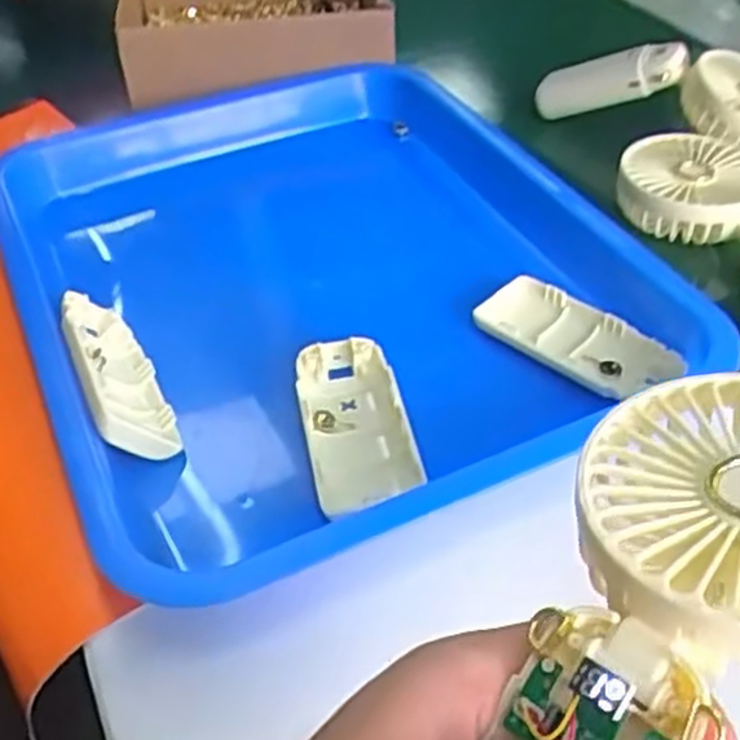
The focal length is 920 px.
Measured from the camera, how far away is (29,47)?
82.1 centimetres

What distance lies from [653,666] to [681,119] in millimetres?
478

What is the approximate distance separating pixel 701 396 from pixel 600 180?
431mm

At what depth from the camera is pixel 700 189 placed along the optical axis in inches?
21.40

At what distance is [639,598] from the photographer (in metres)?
0.216

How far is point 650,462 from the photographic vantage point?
0.798 ft

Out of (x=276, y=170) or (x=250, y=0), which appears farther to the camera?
(x=250, y=0)

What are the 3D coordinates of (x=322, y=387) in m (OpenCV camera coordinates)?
(-0.023, 0.008, 0.450)

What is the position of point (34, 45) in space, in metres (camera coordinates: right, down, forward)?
(-0.299, -0.289, 0.819)

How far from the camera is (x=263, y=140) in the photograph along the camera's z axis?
636mm

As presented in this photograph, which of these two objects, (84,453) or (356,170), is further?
(356,170)

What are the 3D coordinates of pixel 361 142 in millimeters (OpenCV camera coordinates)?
(-6, -162, 648)

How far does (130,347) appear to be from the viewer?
469 millimetres

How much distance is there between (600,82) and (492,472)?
375 millimetres

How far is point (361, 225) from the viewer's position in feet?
2.230

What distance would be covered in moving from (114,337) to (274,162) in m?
0.240

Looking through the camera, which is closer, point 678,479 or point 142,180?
point 678,479

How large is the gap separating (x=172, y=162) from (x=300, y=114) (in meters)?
0.099

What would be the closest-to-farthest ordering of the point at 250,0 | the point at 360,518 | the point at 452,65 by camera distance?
the point at 360,518
the point at 250,0
the point at 452,65

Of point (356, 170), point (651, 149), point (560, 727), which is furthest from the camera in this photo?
point (356, 170)

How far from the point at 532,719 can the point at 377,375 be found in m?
0.245

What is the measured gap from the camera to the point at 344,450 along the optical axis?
0.423 m

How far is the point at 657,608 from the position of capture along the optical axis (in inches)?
8.37
